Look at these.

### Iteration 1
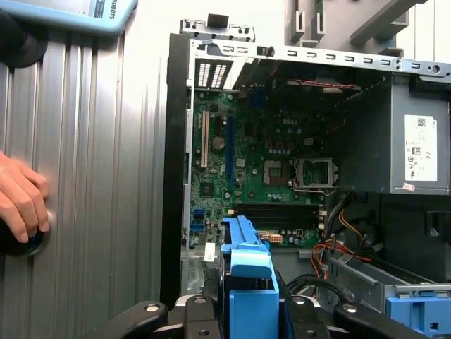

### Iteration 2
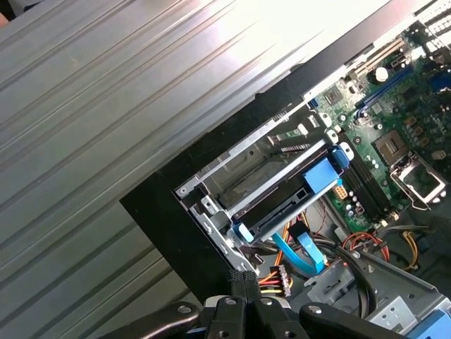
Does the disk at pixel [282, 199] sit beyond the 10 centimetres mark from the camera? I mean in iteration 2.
yes
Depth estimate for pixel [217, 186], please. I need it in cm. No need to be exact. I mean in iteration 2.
38 centimetres
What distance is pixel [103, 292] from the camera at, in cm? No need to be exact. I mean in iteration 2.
37 centimetres
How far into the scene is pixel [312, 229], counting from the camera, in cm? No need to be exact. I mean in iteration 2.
40 centimetres
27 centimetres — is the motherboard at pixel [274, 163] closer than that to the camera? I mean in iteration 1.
no
